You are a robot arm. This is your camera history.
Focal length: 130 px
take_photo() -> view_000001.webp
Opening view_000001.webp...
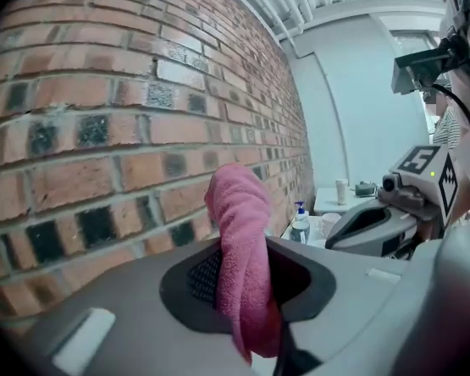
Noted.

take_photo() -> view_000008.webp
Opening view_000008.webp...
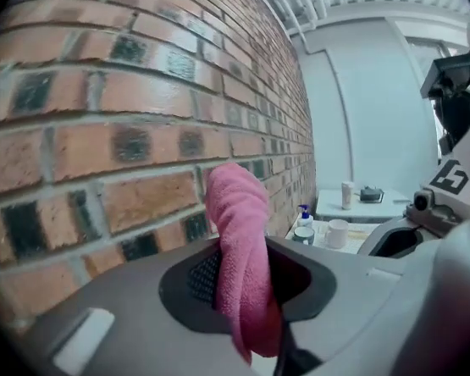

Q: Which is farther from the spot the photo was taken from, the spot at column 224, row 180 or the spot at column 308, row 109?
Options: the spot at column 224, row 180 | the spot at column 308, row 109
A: the spot at column 308, row 109
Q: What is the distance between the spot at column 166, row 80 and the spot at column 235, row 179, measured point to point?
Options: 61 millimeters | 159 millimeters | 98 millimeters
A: 159 millimeters
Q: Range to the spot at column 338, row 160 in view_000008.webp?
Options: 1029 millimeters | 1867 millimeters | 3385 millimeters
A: 1029 millimeters
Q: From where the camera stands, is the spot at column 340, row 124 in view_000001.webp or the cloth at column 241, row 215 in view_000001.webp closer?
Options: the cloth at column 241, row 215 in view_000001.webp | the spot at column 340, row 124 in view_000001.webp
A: the cloth at column 241, row 215 in view_000001.webp
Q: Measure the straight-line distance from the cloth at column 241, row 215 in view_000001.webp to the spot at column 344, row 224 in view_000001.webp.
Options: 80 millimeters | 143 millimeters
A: 143 millimeters
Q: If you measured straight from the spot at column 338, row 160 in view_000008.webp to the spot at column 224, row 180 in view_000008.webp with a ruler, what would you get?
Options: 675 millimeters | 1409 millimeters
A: 1409 millimeters
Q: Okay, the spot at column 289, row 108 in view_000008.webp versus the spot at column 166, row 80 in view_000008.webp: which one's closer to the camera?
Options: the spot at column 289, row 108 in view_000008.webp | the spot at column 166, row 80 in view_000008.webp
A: the spot at column 166, row 80 in view_000008.webp
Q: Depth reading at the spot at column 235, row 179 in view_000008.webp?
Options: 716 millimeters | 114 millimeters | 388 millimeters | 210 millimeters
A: 114 millimeters
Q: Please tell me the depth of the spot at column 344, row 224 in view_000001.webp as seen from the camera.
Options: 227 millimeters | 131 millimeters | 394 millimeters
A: 131 millimeters
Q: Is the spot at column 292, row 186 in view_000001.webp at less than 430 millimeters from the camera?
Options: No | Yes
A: No
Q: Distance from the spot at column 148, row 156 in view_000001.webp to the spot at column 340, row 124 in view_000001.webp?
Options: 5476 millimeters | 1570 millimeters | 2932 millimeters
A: 1570 millimeters
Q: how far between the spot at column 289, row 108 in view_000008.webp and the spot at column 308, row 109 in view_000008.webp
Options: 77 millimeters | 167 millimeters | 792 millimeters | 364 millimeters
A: 792 millimeters
